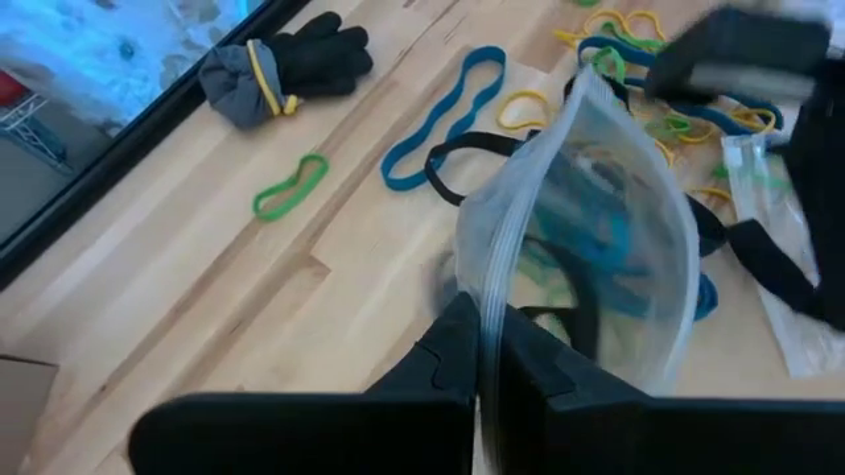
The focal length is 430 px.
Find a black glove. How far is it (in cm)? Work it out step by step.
Location: (321, 54)
Opposite edges: (278, 72), (366, 43)
Span in the image = sqrt((366 - 278)^2 + (72 - 43)^2) = 93 px
Physical span: about 8.4 cm
Distance from the camera = focal length * physical span / span in the image = 430 * 8.4 / 93 = 38.8 cm
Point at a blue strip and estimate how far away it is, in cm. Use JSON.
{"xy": [489, 53], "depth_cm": 38.5}
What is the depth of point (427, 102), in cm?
37.8
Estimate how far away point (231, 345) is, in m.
0.308
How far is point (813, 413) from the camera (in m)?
0.033
